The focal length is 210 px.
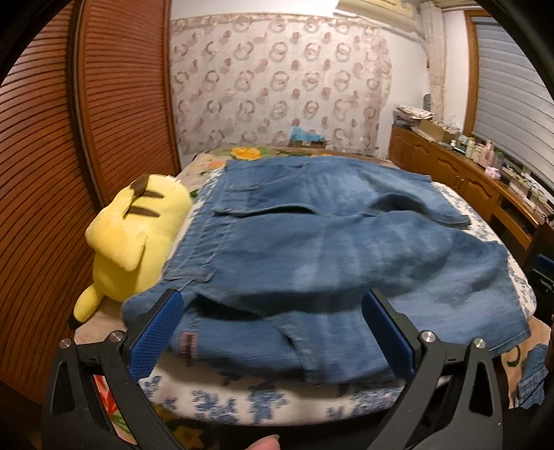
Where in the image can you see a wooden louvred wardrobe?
[87,121]

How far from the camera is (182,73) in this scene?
4.881ft

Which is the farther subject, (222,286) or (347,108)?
(347,108)

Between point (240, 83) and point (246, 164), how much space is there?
1734mm

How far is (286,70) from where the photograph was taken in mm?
1558

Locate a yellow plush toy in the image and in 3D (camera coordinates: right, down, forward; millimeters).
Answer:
[135, 239], at (-279, 12, 382)

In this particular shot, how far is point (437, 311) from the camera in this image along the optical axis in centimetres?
16.8

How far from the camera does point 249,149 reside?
136.0 centimetres

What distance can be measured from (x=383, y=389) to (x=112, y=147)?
90.0 centimetres

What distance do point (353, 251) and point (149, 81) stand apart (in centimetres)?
110.2

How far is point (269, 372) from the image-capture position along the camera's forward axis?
0.128 metres

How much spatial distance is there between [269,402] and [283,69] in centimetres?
217.2

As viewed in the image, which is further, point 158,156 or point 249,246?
point 158,156

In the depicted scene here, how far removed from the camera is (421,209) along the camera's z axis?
0.882ft

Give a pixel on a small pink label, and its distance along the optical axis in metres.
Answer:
(189, 344), 0.130 metres

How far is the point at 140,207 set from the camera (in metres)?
0.466

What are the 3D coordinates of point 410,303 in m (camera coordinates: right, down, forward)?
(0.144, 0.072, 0.178)

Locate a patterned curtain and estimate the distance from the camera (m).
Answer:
(277, 87), 1.660 m

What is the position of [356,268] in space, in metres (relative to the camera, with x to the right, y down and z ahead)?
(0.074, 0.030, 0.173)

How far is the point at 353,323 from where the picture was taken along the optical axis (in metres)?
0.161

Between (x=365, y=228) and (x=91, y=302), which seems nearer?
(x=365, y=228)
